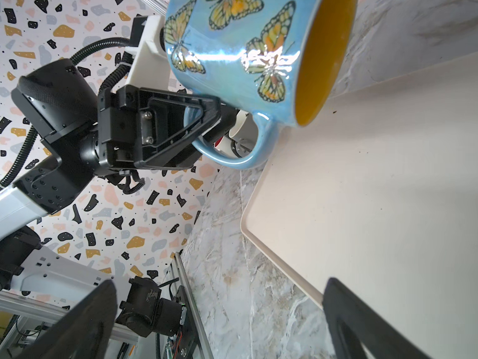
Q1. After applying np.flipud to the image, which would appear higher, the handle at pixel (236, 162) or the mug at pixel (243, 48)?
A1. The handle

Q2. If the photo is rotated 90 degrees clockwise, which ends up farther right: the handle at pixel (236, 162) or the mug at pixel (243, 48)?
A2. The mug

